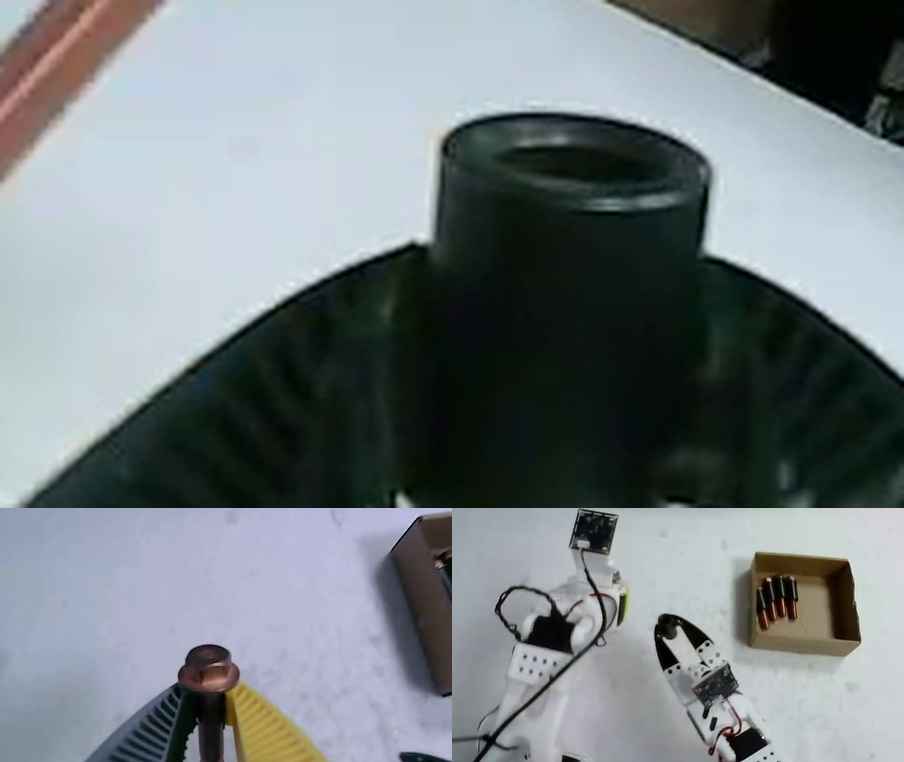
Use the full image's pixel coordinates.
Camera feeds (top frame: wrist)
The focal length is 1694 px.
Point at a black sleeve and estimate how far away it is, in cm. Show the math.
Pixel: (559, 433)
Edge pixels: (399, 387), (698, 409)
Size in the image = √((698 - 399)² + (409 - 387)²) = 300 px
Actual size ≈ 2.1 cm
Distance = focal length × actual size / size in the image = 1694 × 2.1 / 300 = 11.9 cm
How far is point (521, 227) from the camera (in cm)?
11.4
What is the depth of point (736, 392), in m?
0.116
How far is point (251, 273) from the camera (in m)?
0.352
